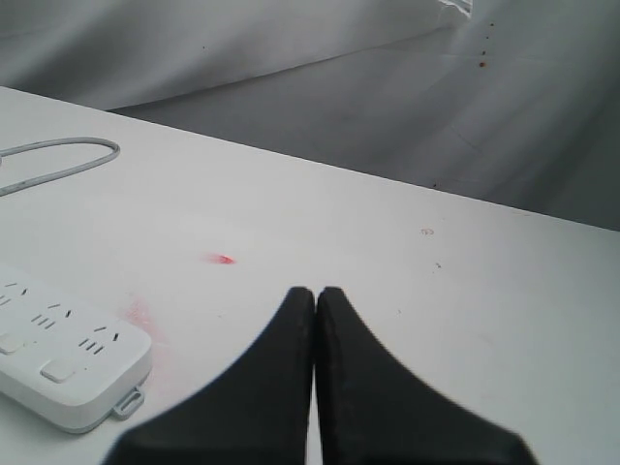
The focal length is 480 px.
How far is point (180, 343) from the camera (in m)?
0.341
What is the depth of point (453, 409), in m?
0.065
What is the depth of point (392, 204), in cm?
61.9
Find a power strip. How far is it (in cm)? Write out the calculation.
Location: (76, 363)
Endpoints: (34, 412), (85, 304)
Span in pixels = √((85 − 34)² + (412 − 304)²) = 119 px
True span ≈ 7.4 cm
Distance from the camera = focal length × true span ÷ span in pixels = 480 × 7.4 ÷ 119 = 29.8 cm
